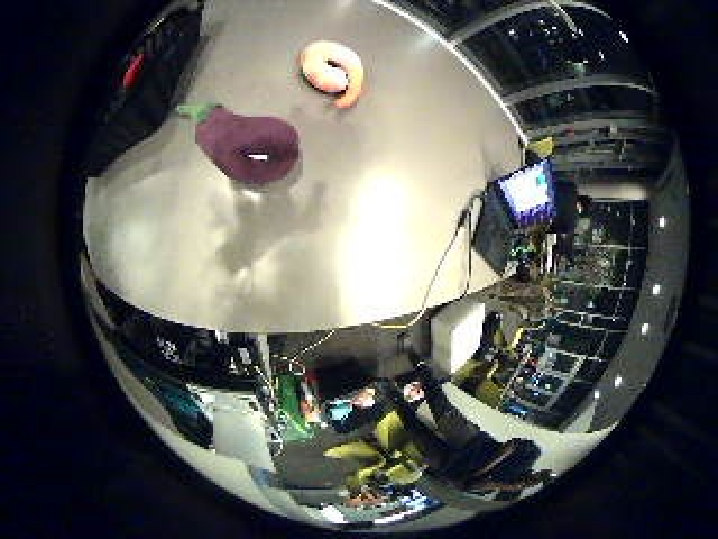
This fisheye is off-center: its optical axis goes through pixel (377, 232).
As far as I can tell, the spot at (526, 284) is 111.8 centimeters from the camera.
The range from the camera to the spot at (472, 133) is 49.1 centimeters.
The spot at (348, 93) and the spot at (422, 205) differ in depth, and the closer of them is the spot at (348, 93).
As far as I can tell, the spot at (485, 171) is 53.9 centimeters from the camera.
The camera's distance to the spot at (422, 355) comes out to 136.1 centimeters.
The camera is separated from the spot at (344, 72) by 22.7 centimeters.
